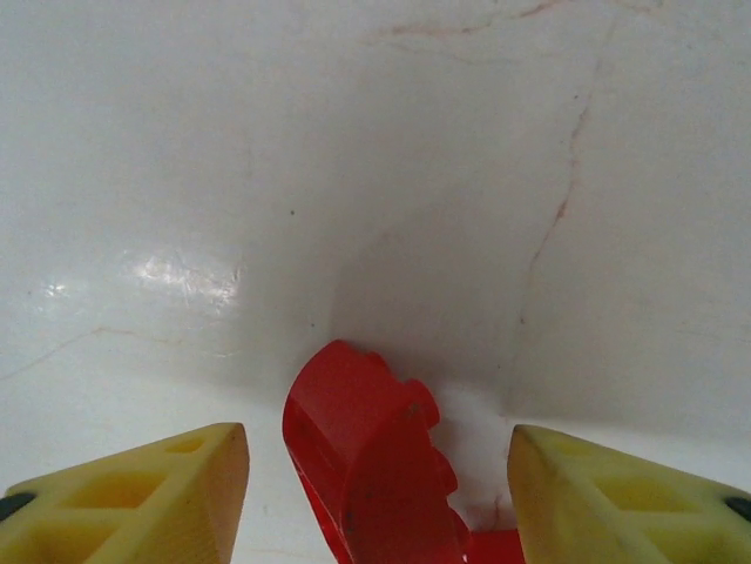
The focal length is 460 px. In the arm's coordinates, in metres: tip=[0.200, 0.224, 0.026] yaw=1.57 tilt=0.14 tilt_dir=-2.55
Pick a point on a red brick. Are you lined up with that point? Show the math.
Red brick: pixel (370, 458)
Where the gripper would land: (379, 447)
Error right in the picture ≈ 0.000 m
Error up in the picture ≈ 0.014 m, after correcting for the viewing angle (in raw pixels, the point is below the landing spot)
Picture right, in the arm's axes = (cos(yaw), sin(yaw)) = (cos(1.57), sin(1.57)) = (0.001, 1.000)
Picture up, in the arm's axes = (-sin(yaw), cos(yaw)) = (-1.000, 0.001)
Move = error right · picture right + error up · picture up = 0.000 · (0.001, 1.000) + 0.014 · (-1.000, 0.001) = (-0.014, 0.000) m
New position = tip + move = (0.200, 0.224) + (-0.014, 0.000) = (0.186, 0.224) m
Length of the move = √((-0.014)² + 0.000²) = 0.014 m
Lined up (within 0.02 m)? 0.014 < 0.02, so yes
